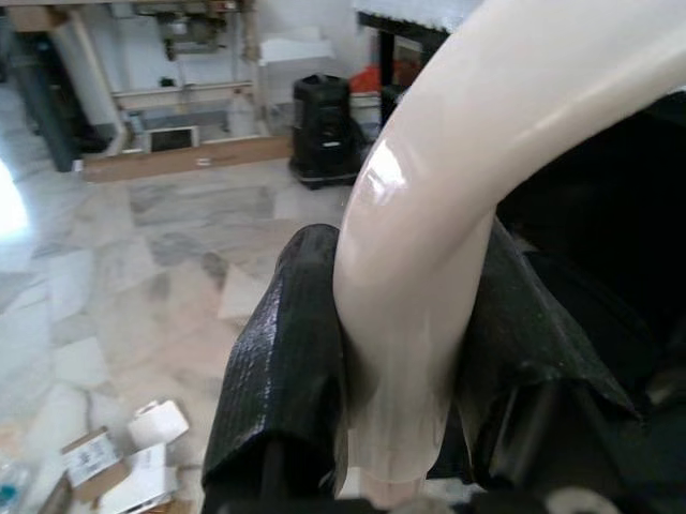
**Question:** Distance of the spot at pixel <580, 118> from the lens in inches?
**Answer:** ~3.1 in.

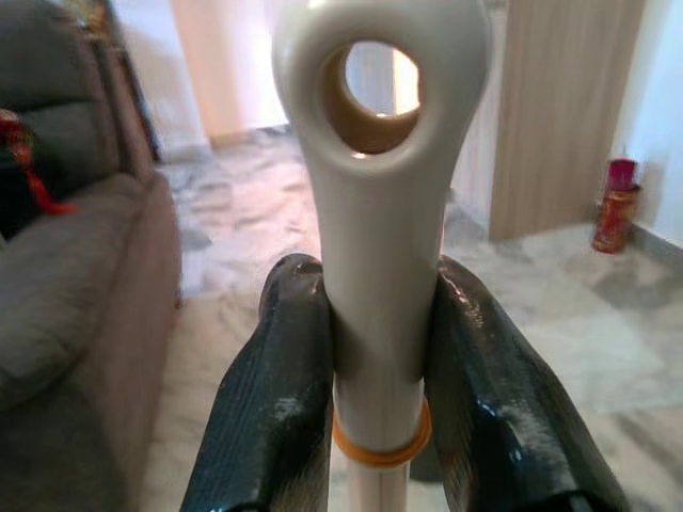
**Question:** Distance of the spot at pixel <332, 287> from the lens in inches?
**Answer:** ~3.1 in.

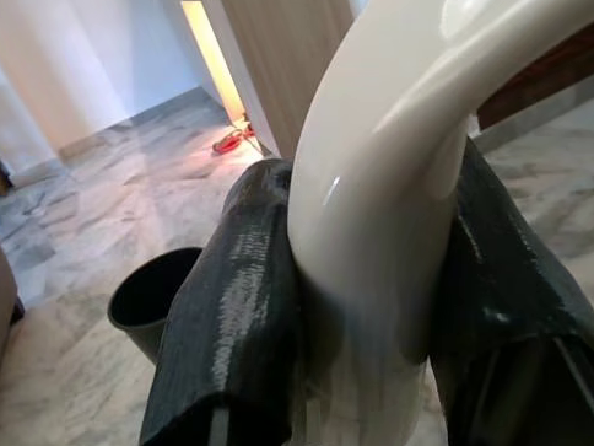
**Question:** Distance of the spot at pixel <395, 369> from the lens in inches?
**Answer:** ~3.0 in.

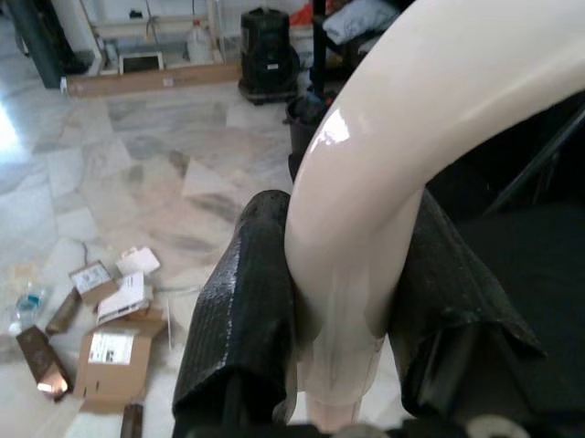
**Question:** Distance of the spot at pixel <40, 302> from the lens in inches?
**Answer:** ~39.0 in.

